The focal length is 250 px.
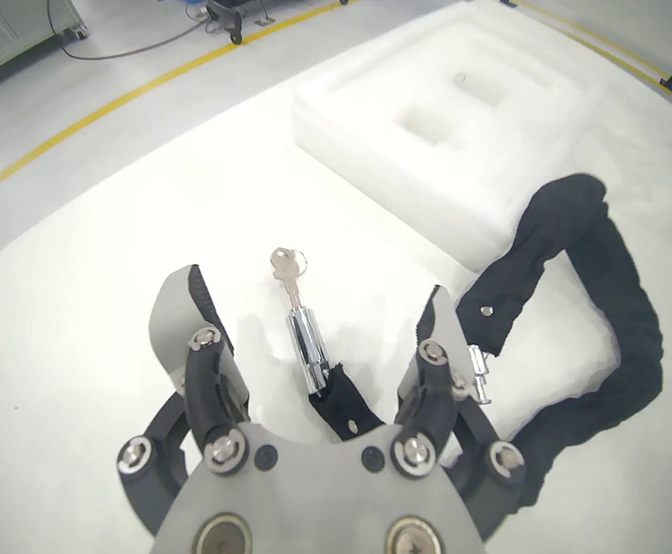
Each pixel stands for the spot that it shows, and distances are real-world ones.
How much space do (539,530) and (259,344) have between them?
0.221 metres

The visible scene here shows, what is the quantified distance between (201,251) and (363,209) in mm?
143

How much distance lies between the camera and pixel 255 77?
129.7 centimetres

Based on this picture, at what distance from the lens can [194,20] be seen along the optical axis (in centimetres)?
162.6

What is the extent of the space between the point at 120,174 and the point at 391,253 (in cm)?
27.4

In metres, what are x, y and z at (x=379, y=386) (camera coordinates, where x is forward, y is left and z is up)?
(0.164, -0.038, -0.069)

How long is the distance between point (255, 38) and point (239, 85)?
1.748ft

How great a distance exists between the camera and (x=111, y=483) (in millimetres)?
141

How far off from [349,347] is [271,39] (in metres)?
2.046

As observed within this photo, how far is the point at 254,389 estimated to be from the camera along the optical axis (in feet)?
0.539

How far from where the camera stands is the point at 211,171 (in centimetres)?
24.1

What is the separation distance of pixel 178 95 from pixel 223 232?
5.062 ft

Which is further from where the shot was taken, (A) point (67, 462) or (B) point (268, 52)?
(B) point (268, 52)

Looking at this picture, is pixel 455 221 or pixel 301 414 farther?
pixel 455 221

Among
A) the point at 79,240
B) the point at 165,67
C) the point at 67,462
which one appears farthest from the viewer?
the point at 165,67

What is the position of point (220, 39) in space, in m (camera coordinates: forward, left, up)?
(1.486, 0.633, 1.529)

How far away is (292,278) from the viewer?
0.184m

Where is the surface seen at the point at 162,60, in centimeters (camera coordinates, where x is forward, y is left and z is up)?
(141.3, 96.1, 134.2)

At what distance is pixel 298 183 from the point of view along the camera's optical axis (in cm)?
23.3

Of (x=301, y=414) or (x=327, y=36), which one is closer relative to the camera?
(x=301, y=414)

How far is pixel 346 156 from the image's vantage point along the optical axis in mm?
221

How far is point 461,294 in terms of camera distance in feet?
0.625

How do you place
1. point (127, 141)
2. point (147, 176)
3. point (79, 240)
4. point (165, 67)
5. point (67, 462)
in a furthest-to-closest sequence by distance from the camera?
point (165, 67) > point (127, 141) > point (147, 176) > point (79, 240) > point (67, 462)
